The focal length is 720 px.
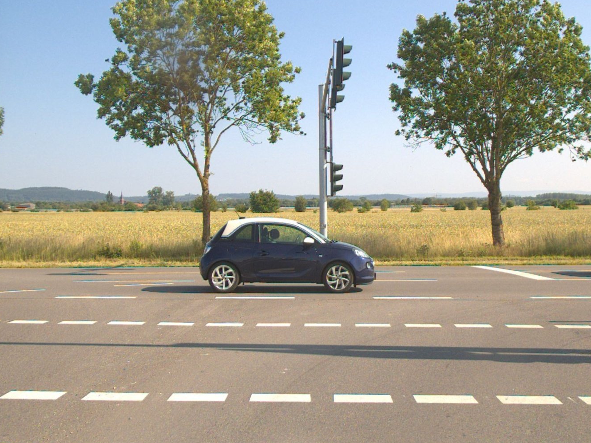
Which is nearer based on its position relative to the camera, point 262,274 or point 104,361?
point 104,361

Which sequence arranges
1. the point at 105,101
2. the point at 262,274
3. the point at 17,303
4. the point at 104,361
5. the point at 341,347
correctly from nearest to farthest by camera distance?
1. the point at 104,361
2. the point at 341,347
3. the point at 17,303
4. the point at 262,274
5. the point at 105,101

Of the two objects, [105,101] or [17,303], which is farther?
[105,101]

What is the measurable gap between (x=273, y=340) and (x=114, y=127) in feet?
94.8

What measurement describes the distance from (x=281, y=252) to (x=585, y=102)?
77.1 feet

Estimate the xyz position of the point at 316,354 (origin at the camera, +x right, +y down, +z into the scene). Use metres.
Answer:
(0.23, 1.39, 7.83)

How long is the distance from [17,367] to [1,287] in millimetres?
9634

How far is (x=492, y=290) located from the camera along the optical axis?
1489 centimetres

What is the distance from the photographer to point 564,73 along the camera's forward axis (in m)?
33.6

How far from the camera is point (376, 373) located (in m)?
6.86

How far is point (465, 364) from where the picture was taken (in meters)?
7.36

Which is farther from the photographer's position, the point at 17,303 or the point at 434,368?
the point at 17,303

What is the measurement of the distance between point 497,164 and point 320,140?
36.8ft

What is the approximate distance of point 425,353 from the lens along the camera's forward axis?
7.85 meters

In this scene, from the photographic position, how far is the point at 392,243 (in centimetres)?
3721

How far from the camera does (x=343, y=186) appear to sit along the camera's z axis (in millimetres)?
25942

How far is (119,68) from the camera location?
3400 centimetres

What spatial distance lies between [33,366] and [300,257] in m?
7.75

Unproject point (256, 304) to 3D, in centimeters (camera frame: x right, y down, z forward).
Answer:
(-68, 138, 1253)

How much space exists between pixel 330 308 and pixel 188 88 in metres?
21.5

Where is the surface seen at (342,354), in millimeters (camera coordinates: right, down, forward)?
(504, 1379, 7760)

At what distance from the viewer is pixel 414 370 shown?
6900mm

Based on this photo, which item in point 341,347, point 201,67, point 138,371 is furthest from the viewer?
point 201,67
